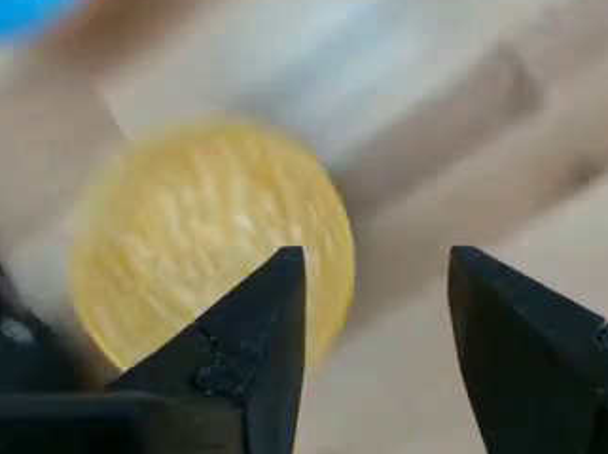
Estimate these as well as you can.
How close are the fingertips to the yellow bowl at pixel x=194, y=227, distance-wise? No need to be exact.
Roughly 20 cm.
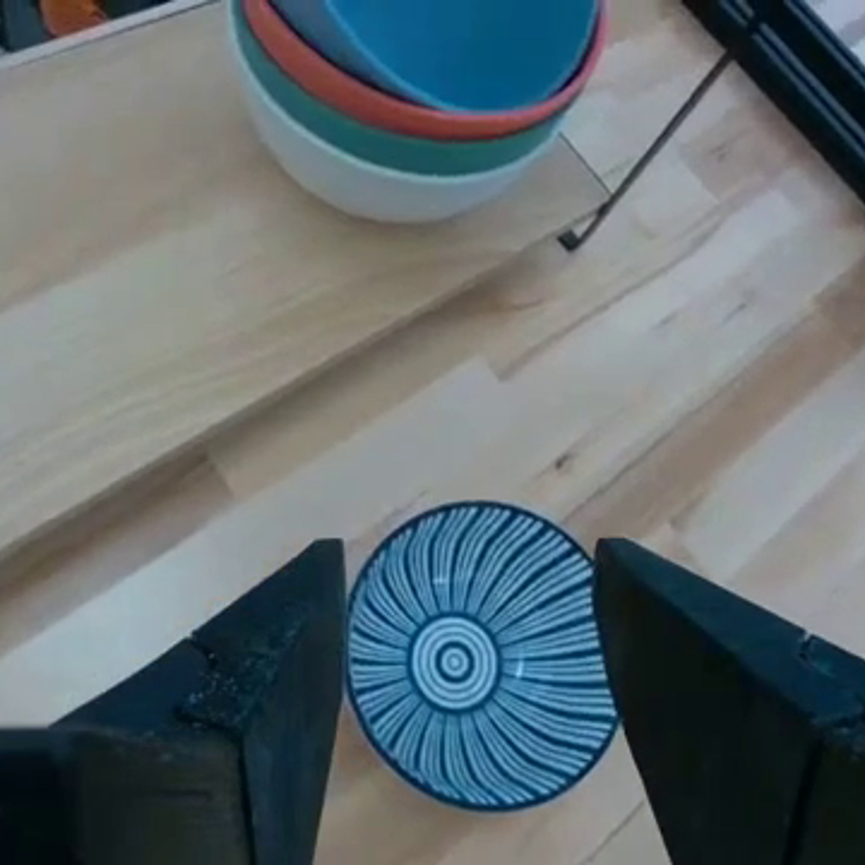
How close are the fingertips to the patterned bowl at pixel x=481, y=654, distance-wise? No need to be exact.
Roughly 26 cm.
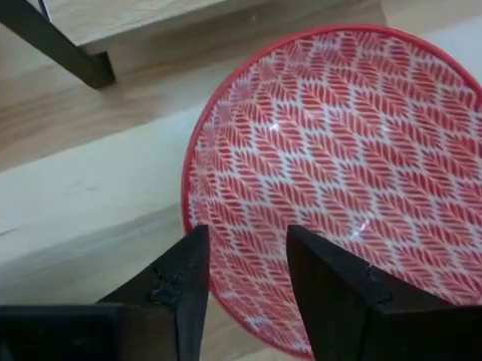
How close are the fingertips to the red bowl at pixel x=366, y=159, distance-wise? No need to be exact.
Roughly 7 cm.
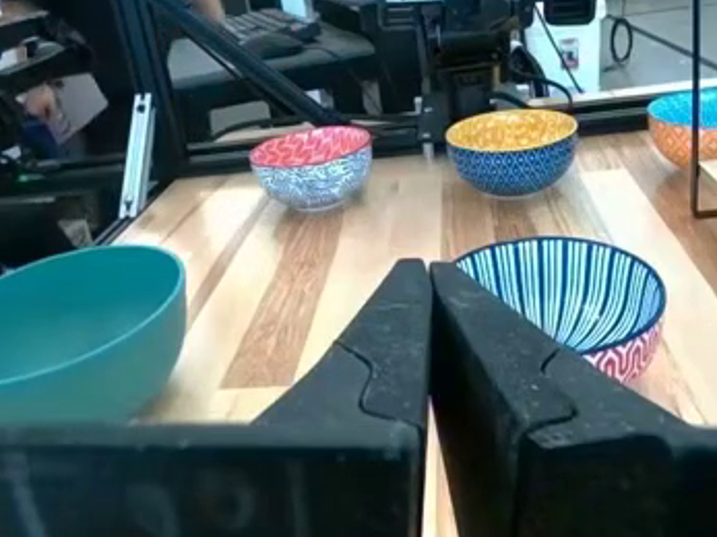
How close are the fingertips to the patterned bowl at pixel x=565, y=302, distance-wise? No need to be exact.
Roughly 31 cm.
